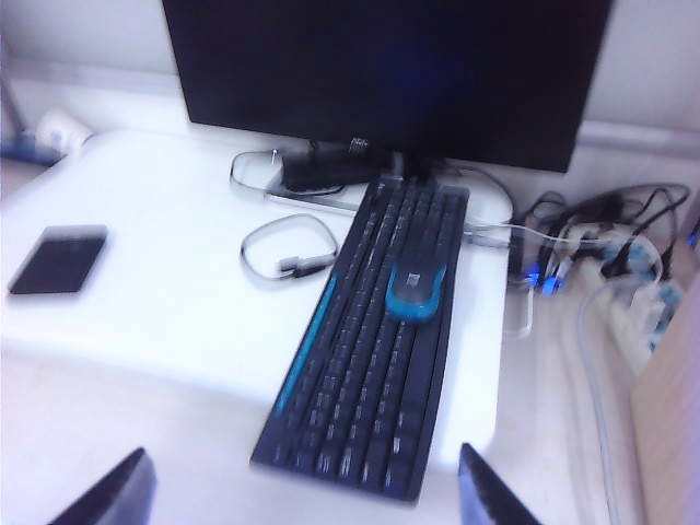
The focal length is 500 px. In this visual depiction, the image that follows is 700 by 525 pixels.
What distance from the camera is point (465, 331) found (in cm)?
54.0

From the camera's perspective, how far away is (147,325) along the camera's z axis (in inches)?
21.86

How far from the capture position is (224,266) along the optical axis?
630mm

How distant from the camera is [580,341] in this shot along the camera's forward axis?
0.604 meters

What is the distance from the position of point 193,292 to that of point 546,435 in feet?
1.385

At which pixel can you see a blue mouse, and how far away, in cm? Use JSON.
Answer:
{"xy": [416, 284], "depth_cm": 51.2}

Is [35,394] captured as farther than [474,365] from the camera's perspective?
Yes

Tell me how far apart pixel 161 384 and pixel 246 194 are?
1.029 feet

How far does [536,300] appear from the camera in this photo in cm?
66.2

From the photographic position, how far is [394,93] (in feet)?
2.045

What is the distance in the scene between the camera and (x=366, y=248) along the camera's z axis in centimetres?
61.1

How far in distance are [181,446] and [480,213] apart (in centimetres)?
47.9

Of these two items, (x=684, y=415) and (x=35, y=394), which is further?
(x=35, y=394)

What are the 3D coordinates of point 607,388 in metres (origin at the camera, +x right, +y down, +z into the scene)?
(0.278, 0.142, 0.554)

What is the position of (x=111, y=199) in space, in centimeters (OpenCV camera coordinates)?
(-36.7, -9.2, 74.8)

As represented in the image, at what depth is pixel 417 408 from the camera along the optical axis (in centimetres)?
44.7

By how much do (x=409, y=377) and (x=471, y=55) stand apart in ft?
1.198

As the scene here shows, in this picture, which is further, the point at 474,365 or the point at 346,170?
the point at 346,170
